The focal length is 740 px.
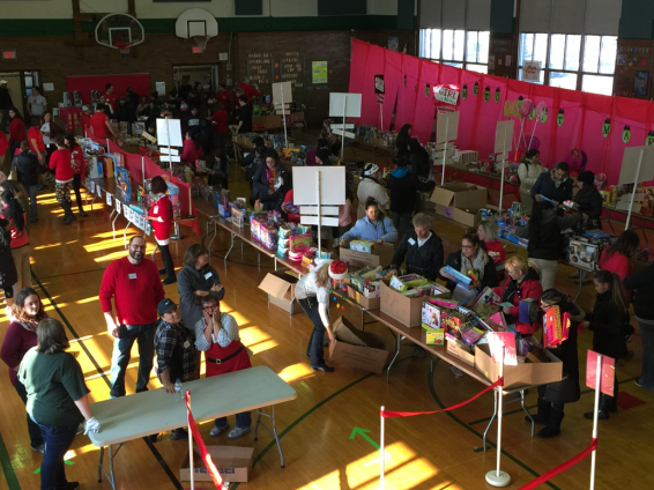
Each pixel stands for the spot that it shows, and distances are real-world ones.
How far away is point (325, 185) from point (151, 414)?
3.50 m

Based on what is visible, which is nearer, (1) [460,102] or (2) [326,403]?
(2) [326,403]

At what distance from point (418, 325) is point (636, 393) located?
235 centimetres

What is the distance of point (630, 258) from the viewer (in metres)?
8.18

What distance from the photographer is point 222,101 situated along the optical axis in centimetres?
2063

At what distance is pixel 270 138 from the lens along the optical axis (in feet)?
54.3

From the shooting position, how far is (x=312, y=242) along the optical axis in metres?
9.24

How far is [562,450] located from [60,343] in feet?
14.1

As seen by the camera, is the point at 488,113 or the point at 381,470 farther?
the point at 488,113

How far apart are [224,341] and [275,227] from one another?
3.54 m

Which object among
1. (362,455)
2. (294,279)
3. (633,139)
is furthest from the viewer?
(633,139)

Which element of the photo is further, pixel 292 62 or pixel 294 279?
pixel 292 62

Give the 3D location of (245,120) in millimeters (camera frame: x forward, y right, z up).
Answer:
(19108, -2109, 3214)

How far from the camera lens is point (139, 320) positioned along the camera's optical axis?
22.1 ft

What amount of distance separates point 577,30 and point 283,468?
14415 mm

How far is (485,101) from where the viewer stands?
52.7ft

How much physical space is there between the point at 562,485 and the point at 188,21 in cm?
1976

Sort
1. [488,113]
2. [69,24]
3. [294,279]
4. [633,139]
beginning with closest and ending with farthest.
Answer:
[294,279]
[633,139]
[488,113]
[69,24]

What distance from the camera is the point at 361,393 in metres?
7.49

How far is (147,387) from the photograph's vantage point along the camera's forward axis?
23.8 ft

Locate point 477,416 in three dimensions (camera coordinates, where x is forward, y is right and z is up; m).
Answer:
(7.04, 1.43, -1.63)

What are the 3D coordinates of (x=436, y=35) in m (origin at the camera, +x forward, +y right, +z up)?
(22.27, 3.28, 6.29)

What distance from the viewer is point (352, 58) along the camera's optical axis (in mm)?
21682
